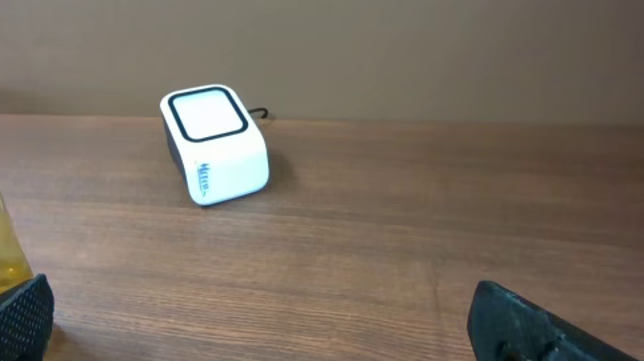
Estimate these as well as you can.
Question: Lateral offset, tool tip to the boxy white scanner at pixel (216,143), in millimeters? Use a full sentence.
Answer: To be in line with the boxy white scanner at pixel (216,143), the fingertips should slide 47 millimeters left.

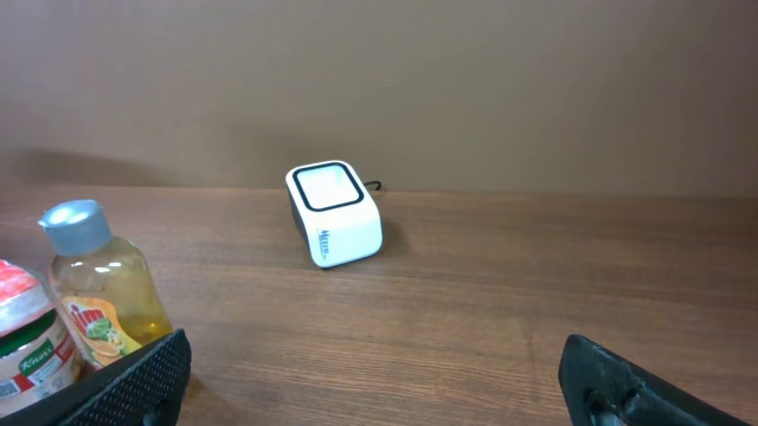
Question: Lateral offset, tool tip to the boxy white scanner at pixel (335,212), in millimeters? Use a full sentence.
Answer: To be in line with the boxy white scanner at pixel (335,212), the fingertips should slide 47 millimeters left.

